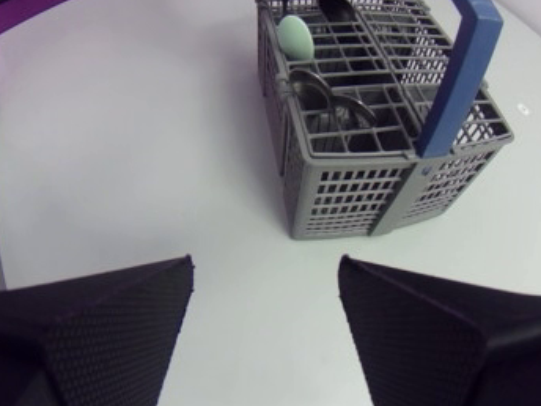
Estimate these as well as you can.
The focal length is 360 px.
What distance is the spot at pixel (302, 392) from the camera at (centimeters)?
23.3 cm

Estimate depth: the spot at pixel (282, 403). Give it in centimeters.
22.9 cm

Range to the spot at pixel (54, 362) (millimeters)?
43 mm

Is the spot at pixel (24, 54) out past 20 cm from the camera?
yes

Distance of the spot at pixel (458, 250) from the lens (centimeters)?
28.6 cm

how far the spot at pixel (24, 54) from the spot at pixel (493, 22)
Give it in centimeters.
57.2 cm

